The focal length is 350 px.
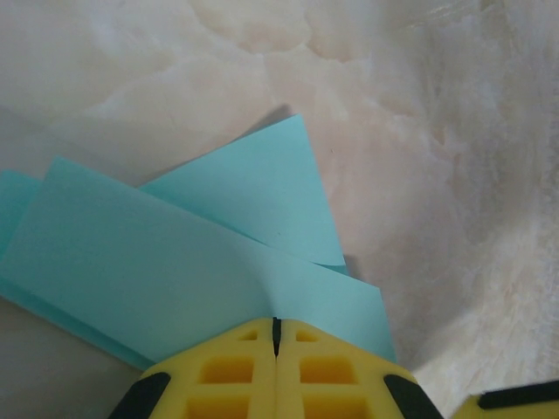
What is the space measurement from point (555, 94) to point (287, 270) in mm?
284

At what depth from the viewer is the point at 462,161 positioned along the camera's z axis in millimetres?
166

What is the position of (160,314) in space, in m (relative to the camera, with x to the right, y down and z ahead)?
(-0.025, 0.023, 0.075)

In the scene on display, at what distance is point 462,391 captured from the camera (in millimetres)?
188

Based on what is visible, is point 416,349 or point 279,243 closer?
point 279,243

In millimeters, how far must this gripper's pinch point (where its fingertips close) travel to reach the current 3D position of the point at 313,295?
18

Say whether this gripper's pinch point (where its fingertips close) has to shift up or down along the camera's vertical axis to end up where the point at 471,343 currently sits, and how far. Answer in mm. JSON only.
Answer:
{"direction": "down", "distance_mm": 39}

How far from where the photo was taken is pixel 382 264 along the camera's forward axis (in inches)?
5.10

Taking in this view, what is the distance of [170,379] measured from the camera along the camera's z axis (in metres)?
0.062

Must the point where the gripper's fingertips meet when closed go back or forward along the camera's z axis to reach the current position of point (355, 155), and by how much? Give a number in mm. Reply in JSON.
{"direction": "forward", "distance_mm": 21}

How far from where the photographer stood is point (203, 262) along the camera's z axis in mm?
81

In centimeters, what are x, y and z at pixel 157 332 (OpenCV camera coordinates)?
(-2.6, 2.6, 7.5)

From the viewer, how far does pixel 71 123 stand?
6.3 centimetres

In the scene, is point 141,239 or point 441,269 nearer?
point 141,239

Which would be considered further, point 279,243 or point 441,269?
point 441,269

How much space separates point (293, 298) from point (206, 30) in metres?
0.073

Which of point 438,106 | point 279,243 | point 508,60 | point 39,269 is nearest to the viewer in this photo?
point 39,269

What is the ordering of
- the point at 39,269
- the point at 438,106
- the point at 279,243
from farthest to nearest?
the point at 438,106 > the point at 279,243 > the point at 39,269

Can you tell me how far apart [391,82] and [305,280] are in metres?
0.079

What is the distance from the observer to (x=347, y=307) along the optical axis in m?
0.115

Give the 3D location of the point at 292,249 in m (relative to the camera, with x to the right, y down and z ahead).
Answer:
(0.005, 0.011, 0.099)

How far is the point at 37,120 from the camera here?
6.0 centimetres

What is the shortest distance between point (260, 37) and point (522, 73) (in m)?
0.202

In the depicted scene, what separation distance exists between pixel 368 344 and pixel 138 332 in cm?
8.1

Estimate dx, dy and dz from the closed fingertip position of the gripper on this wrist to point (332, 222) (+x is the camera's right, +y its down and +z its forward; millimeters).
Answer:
(18, -31, 14)

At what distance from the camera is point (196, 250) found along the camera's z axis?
0.079 metres

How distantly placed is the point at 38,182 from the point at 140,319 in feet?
0.110
